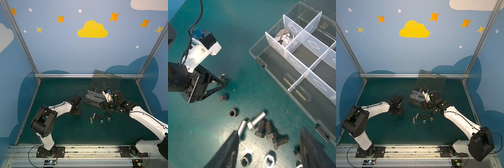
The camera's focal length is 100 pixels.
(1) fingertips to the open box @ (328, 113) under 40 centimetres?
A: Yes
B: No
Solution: A: Yes
